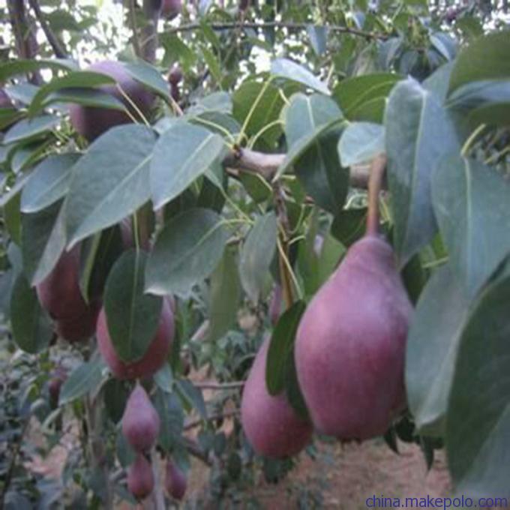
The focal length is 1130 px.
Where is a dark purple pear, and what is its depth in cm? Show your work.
Location: (355, 339)
Edge pixels: (344, 438), (380, 159)
Apparent span = √((380 - 344)² + (438 - 159)²) = 281 px
Real span ≈ 13.6 cm
Depth = focal length × real span / apparent span = 1130 × 13.6 / 281 = 54.7 cm
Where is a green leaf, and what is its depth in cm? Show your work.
Location: (415, 162)
Edge pixels: (403, 265), (418, 84)
Apparent span = √((418 - 403)² + (265 - 84)²) = 182 px
Real span ≈ 8.7 cm
Depth = focal length × real span / apparent span = 1130 × 8.7 / 182 = 54.0 cm
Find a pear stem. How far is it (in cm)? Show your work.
Location: (374, 193)
Edge pixels: (370, 235), (379, 156)
Apparent span = √((379 - 370)² + (235 - 156)²) = 80 px
Real span ≈ 4.1 cm
Depth = focal length × real span / apparent span = 1130 × 4.1 / 80 = 57.9 cm
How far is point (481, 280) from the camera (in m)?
0.50
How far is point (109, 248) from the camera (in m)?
0.75
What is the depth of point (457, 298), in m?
0.52
